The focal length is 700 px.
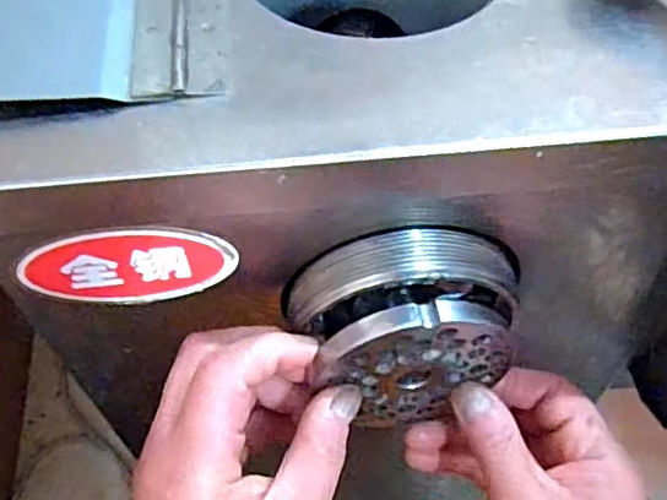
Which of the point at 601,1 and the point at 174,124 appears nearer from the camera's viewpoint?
the point at 174,124

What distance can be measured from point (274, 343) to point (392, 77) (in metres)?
0.100

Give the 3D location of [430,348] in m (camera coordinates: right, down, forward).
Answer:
(0.036, 0.036, 0.258)

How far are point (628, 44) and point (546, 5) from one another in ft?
0.108

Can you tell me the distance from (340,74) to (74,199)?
0.095 meters

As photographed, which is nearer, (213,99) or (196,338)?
(213,99)

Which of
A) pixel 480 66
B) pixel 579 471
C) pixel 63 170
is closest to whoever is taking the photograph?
pixel 63 170

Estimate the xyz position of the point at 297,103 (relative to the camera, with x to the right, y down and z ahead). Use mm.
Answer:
(-12, -47, 226)

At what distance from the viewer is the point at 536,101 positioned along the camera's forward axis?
8.86 inches

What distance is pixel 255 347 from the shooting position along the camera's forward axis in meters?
0.242

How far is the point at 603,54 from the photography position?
0.788ft

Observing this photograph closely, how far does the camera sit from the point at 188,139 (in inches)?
8.54

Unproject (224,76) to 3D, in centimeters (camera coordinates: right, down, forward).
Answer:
(-3.6, -5.7, 23.1)

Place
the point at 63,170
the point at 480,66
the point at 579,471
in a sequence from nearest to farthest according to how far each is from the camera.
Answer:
the point at 63,170, the point at 480,66, the point at 579,471

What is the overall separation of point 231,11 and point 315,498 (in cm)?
17.5

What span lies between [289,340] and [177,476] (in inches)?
2.32

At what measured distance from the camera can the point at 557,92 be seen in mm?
228

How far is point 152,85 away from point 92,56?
2.4 cm

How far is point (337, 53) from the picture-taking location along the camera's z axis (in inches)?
9.46

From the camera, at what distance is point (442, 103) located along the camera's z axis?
0.227 m

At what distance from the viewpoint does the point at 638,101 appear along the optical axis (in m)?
0.225

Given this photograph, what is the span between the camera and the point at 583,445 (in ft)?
0.915

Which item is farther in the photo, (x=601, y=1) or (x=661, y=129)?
(x=601, y=1)
